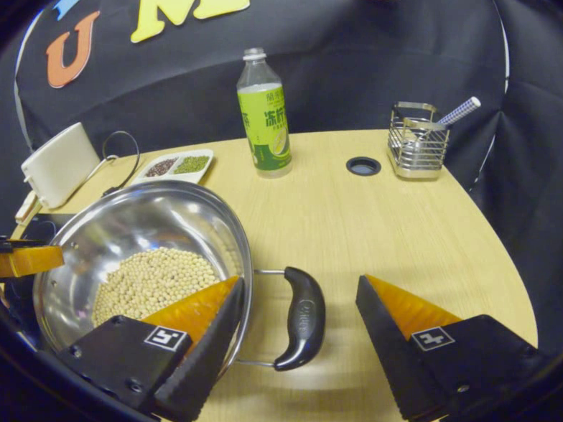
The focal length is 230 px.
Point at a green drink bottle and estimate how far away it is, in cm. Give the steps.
Position in the image: (264, 119)
Opposite edges: (241, 113), (285, 105)
Apparent span = √((285 - 241)² + (113 - 105)²) = 45 px
True span ≈ 6.0 cm
Distance = focal length · true span / apparent span = 230 · 6.0 / 45 = 30.7 cm
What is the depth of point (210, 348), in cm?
7.3
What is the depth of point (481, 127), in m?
0.545
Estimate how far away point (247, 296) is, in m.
0.125
